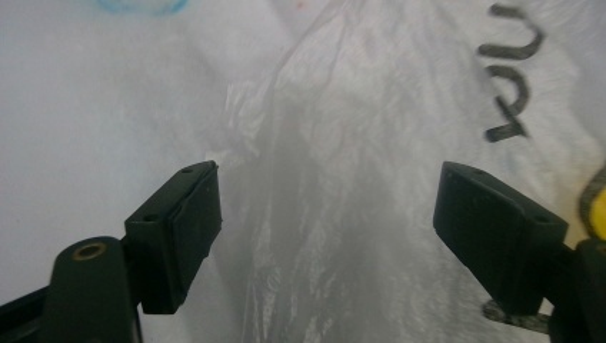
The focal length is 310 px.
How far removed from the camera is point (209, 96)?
147mm

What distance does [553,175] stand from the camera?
0.154m

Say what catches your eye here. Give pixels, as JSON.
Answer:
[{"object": "crumpled film", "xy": [336, 215]}]

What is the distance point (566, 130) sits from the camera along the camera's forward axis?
166 mm

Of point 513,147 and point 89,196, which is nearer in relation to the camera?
point 89,196

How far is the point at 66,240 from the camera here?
0.377ft

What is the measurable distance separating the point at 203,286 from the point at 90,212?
0.174 ft

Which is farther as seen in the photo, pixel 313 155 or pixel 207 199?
pixel 313 155

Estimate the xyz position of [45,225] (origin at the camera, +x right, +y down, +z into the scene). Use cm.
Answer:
(-9.7, 2.0, 11.6)

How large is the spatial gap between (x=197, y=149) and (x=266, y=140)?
30 mm

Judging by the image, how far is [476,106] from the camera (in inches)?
6.57

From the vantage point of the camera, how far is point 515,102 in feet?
0.561

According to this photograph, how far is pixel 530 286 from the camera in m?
0.070

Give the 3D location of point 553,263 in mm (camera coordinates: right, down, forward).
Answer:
(56, 20, 68)

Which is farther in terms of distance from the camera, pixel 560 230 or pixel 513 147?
pixel 513 147

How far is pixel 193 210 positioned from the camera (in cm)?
8.1

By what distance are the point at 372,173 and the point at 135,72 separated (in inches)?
4.80

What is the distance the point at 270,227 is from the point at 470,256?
0.072 meters
